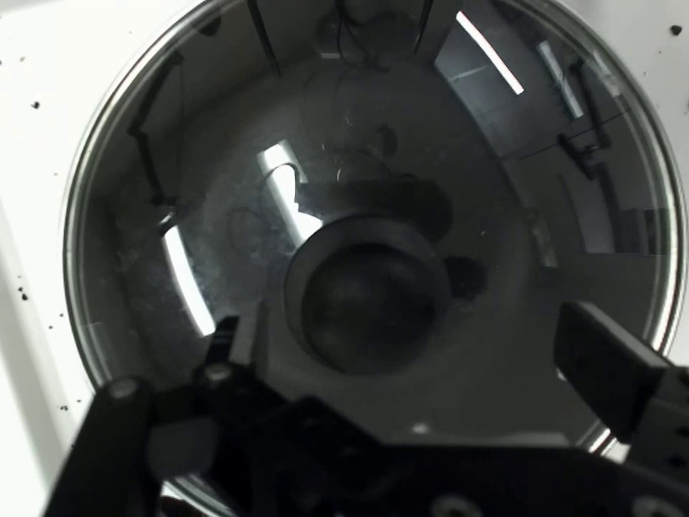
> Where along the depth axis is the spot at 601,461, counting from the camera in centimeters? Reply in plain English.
Seen from the camera, the spot at 601,461 lies at a depth of 9.6 cm.
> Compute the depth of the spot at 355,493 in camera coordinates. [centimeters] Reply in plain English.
Along the camera's viewing axis, the spot at 355,493 is 7.8 cm out.
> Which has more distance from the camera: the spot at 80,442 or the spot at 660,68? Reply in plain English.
Of the spot at 660,68 and the spot at 80,442, the one with the larger depth is the spot at 660,68.
